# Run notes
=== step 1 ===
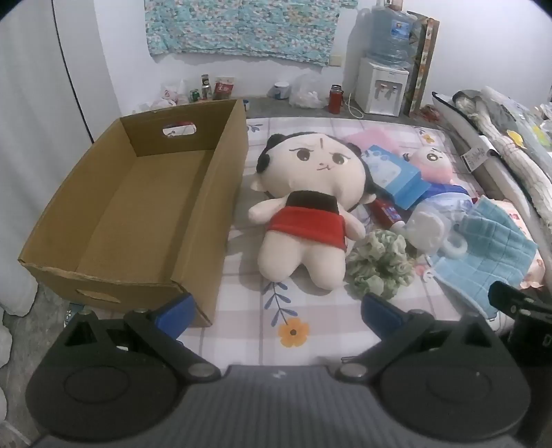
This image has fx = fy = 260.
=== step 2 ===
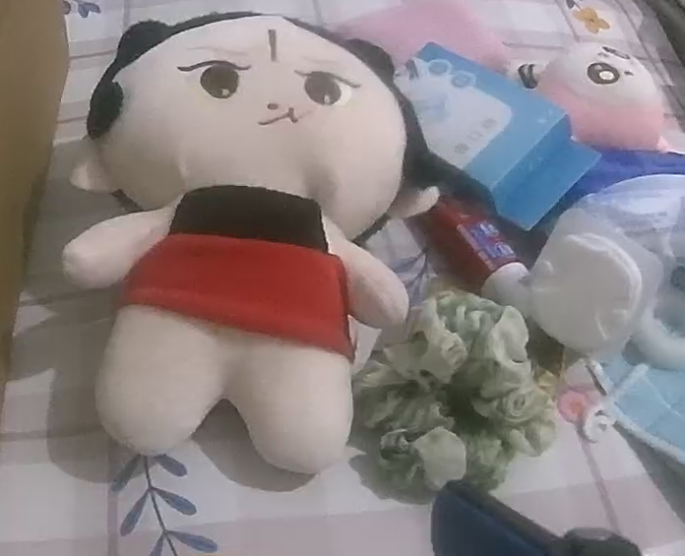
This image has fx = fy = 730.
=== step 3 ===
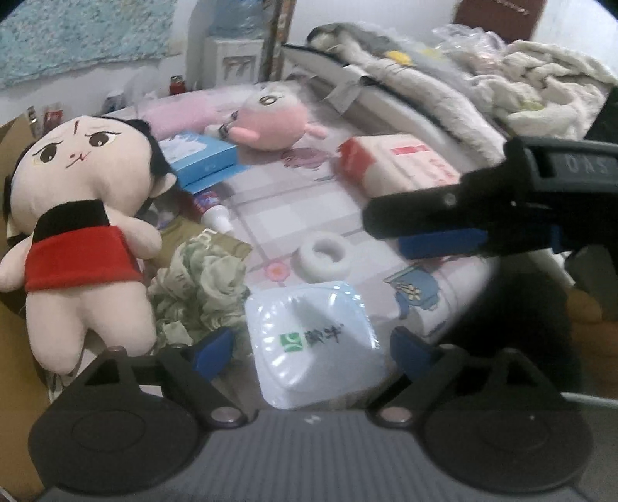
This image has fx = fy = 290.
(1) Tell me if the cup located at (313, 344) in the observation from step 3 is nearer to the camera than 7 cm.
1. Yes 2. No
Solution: 2
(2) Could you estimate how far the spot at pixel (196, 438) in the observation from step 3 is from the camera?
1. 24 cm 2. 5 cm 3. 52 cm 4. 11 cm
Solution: 2
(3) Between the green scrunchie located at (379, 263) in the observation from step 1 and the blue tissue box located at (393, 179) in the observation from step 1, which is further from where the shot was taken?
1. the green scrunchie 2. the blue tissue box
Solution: 2
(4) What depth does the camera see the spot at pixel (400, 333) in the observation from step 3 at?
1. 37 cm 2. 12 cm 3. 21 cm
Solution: 2
